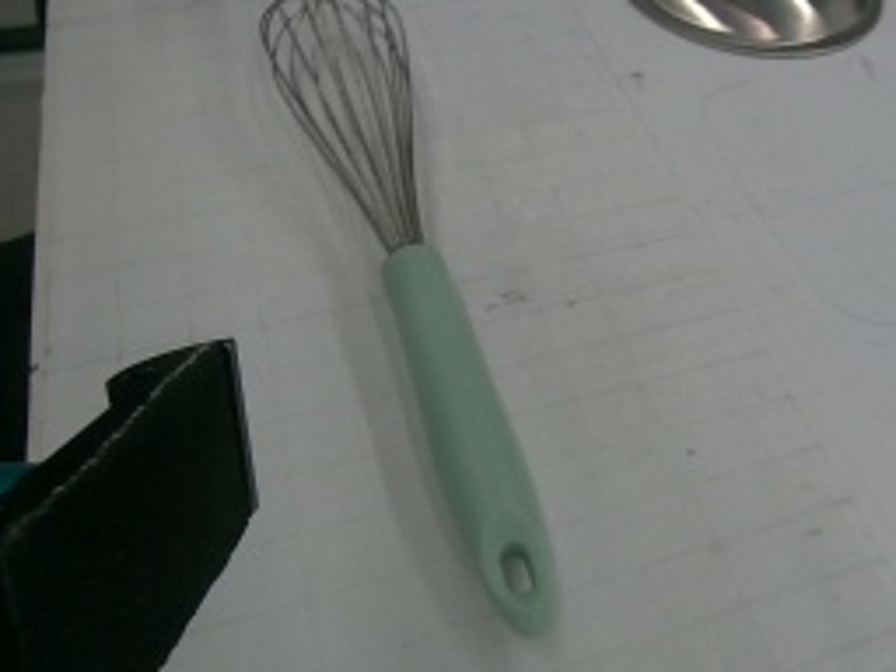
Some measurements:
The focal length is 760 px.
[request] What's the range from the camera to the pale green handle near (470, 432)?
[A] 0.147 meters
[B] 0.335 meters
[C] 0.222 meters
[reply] [C] 0.222 meters
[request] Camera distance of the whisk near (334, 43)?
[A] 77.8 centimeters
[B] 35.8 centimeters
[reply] [B] 35.8 centimeters
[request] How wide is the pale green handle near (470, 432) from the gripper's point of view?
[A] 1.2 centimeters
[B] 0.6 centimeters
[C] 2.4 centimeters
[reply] [C] 2.4 centimeters
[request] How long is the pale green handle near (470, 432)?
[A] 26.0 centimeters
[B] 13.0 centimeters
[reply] [B] 13.0 centimeters
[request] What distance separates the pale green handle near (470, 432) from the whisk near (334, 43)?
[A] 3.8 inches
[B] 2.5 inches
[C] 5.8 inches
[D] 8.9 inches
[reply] [D] 8.9 inches
